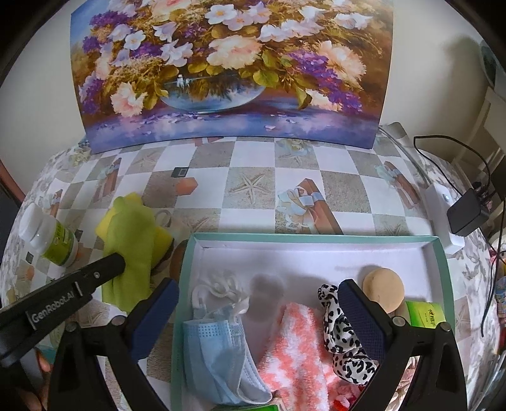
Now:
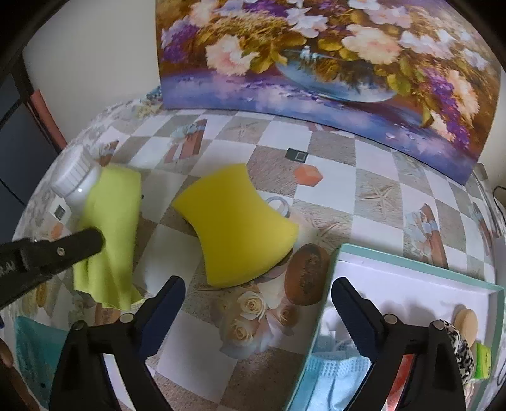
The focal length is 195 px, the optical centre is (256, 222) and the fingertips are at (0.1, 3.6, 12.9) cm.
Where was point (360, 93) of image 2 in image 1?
[231, 99]
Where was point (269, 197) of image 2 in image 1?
[158, 212]
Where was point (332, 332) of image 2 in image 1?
[203, 305]
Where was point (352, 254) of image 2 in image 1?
[211, 241]
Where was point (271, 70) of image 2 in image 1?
[159, 104]
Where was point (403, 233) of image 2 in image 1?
[275, 212]
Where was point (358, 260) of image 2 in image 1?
[220, 244]
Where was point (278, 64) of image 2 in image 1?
[162, 97]
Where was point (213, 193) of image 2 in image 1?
[114, 219]
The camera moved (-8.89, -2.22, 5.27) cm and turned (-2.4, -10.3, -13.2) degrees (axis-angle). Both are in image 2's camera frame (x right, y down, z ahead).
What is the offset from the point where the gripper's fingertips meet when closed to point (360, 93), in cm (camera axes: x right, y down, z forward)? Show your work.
Match in image 1: (231, 99)
Lens distortion: too large to triangulate
Estimated depth ≈ 19.1 cm
Right of the camera ≈ 14.0 cm
Down from the camera ≈ -17.4 cm
From the fingertips = (right, down, depth) - fingertips = (14.0, -17.4, 19.1) - (0.1, 3.6, 12.9) = (13.9, -21.0, 6.2) cm
If I closed now, would that point be between the fingertips? no
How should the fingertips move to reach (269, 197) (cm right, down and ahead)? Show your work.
Match in image 1: (158, 212)
Lens distortion: too large to triangulate
Estimated depth ≈ 18.9 cm
Right of the camera = (x - centre x) · depth / focal length = (269 - 256) · 18.9 / 195 = 1.3 cm
Down from the camera = (y - centre y) · depth / focal length = (197 - 222) · 18.9 / 195 = -2.4 cm
From the fingertips = (right, down, depth) - fingertips = (1.3, -2.4, 18.9) - (0.1, 3.6, 12.9) = (1.2, -6.0, 6.0) cm
If I closed now, would that point be between the fingertips? no
